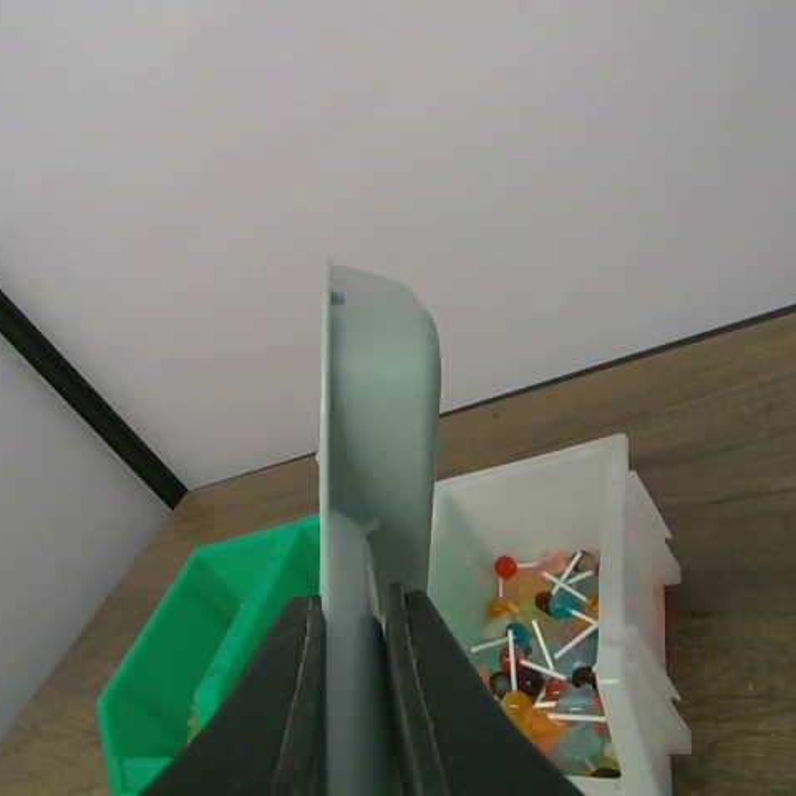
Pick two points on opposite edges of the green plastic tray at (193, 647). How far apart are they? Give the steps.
Physical span ≈ 20.2 cm
Opposite edges: (104, 749), (300, 519)
Span in the image = sqrt((300 - 104)^2 + (749 - 519)^2) = 302 px
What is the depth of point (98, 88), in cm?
59.6
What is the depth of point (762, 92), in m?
0.414
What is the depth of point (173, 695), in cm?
48.0
